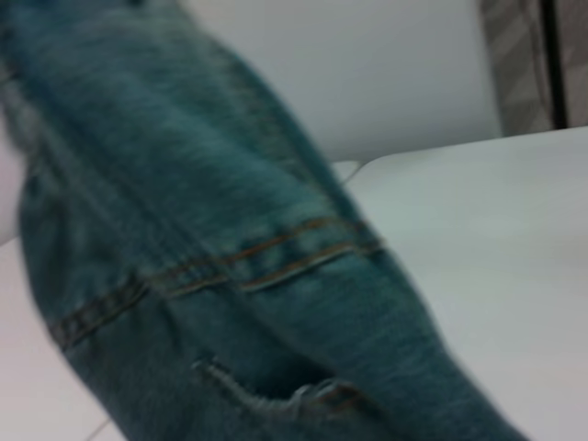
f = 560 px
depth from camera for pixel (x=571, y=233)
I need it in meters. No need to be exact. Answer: 0.37 m
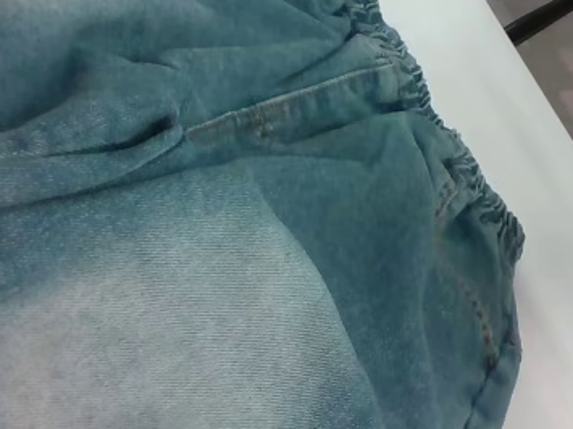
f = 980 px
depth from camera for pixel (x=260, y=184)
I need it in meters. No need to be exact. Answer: 0.38 m
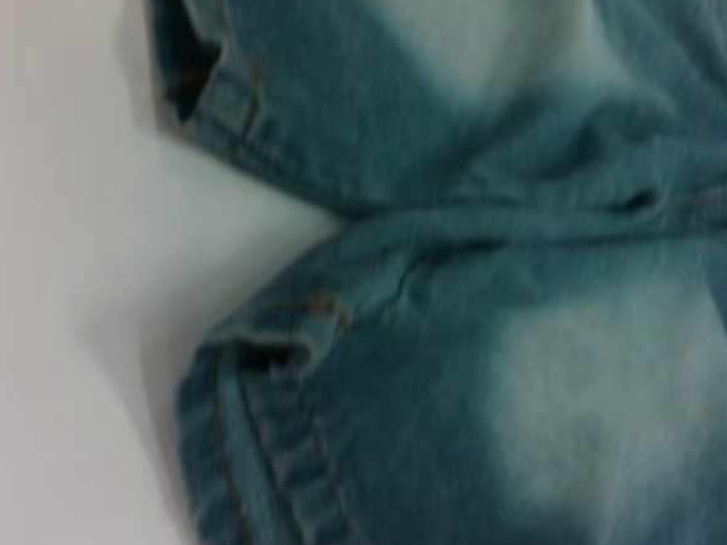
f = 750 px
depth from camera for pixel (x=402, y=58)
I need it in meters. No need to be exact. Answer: 0.28 m
